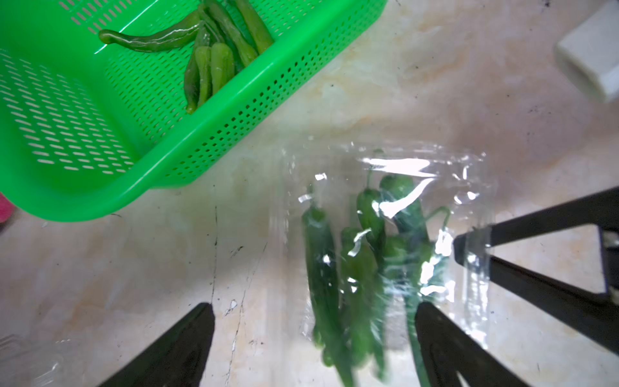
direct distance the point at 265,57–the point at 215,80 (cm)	9
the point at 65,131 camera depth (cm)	18
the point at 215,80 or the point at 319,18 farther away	point at 215,80
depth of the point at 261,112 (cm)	20
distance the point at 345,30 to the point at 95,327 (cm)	35
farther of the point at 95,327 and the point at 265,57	point at 95,327
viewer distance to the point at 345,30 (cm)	19
